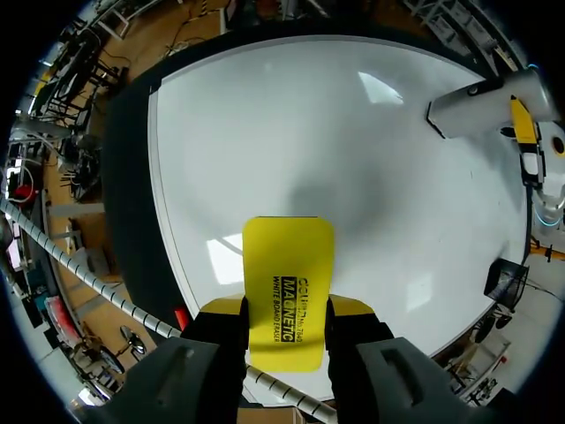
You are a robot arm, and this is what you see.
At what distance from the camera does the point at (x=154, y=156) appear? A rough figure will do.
The point at (x=154, y=156) is at a depth of 18 centimetres.
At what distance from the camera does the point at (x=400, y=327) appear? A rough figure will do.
The point at (x=400, y=327) is at a depth of 20 centimetres.
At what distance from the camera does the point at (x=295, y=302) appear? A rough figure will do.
The point at (x=295, y=302) is at a depth of 9 centimetres.
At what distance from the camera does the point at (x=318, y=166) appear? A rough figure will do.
The point at (x=318, y=166) is at a depth of 18 centimetres.
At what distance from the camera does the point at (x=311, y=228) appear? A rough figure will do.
The point at (x=311, y=228) is at a depth of 9 centimetres.
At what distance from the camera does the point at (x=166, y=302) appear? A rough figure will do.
The point at (x=166, y=302) is at a depth of 20 centimetres.
